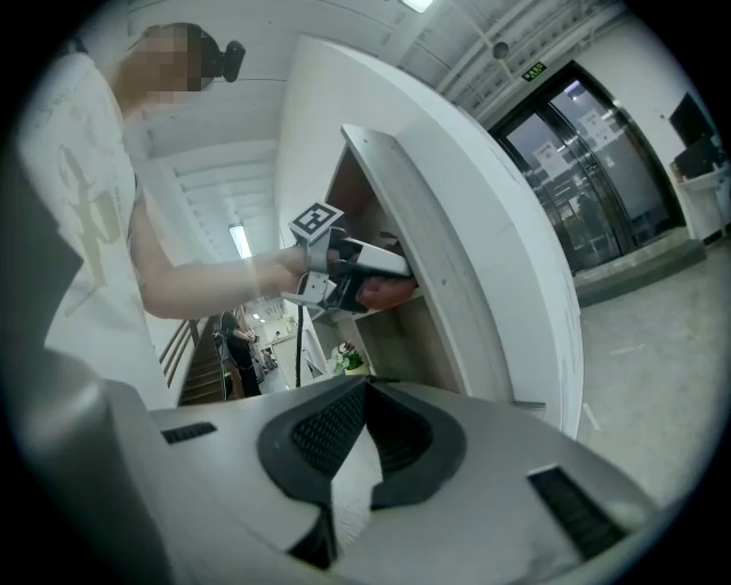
As for the cloth @ (383, 290) and the point at (497, 411), the farther away is the cloth @ (383, 290).
The segment joining the cloth @ (383, 290) and the point at (486, 198) has a length of twenty-two centimetres.
The scene depth at the point at (372, 314) is forty-six centimetres.
The distance from the camera to the point at (351, 205) is forty-three centimetres.
The camera sees the point at (221, 245) at a depth of two hundred forty-six centimetres.
From where the picture was taken, the point at (312, 333) is about one hundred ninety-six centimetres away.
